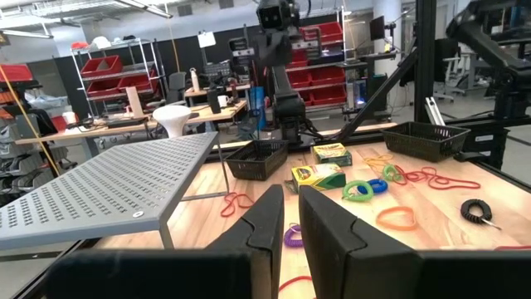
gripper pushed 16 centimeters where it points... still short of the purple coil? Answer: yes
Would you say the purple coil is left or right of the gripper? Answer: right
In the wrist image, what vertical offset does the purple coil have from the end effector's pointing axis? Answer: down by 20.2 centimeters
